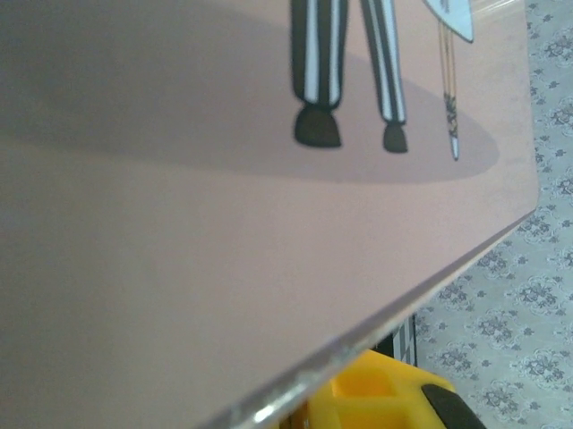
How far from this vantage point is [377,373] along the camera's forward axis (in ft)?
0.222

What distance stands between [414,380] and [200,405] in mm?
38

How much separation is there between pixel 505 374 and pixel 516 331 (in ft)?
0.241

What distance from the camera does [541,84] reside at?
0.577 meters

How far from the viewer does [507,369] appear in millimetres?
561

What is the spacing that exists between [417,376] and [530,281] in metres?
0.618

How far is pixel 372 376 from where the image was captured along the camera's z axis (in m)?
0.068

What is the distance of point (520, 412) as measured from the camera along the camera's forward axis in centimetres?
55.0

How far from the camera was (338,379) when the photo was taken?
0.224 feet

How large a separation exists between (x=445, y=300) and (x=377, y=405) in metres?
0.617

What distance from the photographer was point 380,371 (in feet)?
0.221

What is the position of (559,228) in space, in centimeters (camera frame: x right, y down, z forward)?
(42.4, 2.1, 54.9)

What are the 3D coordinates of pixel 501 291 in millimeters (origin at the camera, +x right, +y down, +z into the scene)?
(348, 127, 574)

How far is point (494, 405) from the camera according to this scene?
1.853 ft

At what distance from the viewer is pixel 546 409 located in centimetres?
53.6

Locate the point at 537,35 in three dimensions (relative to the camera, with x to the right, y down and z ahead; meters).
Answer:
(0.416, -0.303, 0.585)

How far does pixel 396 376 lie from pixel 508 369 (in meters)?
0.636

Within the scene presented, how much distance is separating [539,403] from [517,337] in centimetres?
10.0
